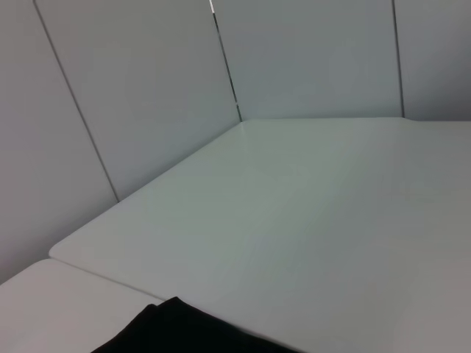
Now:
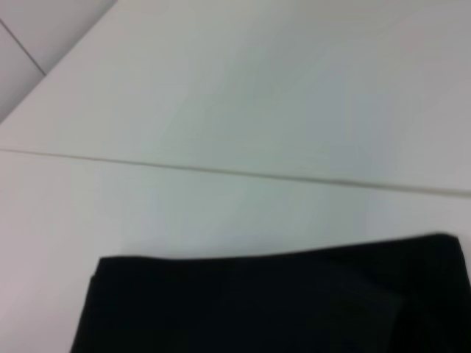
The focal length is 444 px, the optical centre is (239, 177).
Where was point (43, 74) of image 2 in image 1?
[117, 201]
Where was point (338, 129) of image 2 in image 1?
[382, 327]
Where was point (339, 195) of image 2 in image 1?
out of view
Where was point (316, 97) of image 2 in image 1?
[363, 287]
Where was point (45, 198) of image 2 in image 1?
[90, 323]
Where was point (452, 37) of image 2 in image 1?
out of view
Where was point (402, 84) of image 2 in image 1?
[448, 297]
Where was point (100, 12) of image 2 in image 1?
[179, 156]
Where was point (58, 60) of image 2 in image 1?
[132, 190]
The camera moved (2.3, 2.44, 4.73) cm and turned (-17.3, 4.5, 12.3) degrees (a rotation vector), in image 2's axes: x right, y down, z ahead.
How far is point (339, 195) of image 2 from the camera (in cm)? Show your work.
In image 1: out of view, so can't triangulate
Estimated depth ≈ 36.0 cm
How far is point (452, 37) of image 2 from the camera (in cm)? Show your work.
In image 1: out of view, so can't triangulate
Estimated depth ≈ 43.6 cm
